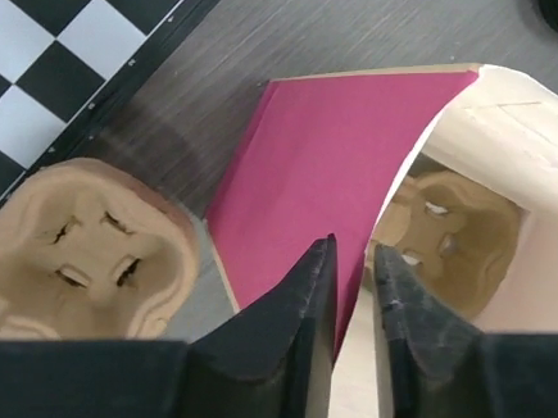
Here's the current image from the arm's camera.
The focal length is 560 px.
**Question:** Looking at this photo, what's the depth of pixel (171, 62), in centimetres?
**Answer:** 37.1

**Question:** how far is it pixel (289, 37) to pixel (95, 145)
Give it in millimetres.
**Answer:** 146

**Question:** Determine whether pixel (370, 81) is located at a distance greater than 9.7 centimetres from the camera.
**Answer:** yes

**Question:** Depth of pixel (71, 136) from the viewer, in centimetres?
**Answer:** 35.3

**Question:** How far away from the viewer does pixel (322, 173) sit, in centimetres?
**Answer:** 19.3

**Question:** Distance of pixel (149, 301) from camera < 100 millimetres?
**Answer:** no

